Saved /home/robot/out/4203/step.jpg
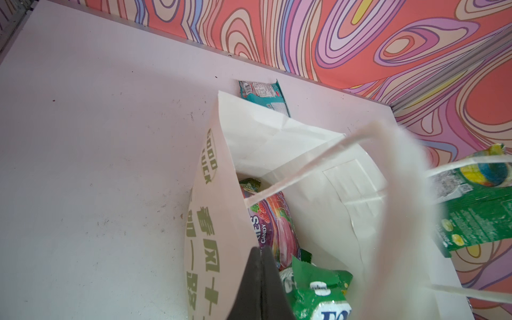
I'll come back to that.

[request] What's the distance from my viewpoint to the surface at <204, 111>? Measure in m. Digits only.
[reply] 0.417
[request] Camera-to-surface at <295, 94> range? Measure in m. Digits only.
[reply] 0.564
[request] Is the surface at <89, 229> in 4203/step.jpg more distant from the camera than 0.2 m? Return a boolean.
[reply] true
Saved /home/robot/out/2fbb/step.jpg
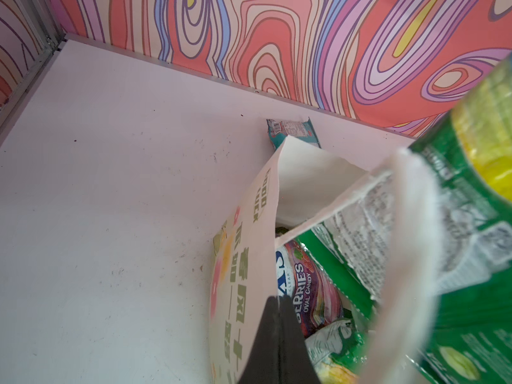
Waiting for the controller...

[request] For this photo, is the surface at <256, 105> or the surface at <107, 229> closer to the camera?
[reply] surface at <107, 229>
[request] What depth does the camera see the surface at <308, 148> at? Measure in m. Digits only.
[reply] 0.163
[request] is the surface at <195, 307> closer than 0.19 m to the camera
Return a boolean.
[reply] false
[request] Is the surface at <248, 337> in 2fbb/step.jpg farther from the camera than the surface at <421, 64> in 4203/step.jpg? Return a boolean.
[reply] false
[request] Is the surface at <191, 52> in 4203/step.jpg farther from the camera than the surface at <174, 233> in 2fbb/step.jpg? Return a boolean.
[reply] true
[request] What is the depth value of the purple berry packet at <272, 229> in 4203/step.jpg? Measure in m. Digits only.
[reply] 0.225
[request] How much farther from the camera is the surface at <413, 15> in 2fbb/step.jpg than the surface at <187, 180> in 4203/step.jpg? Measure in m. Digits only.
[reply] 0.087
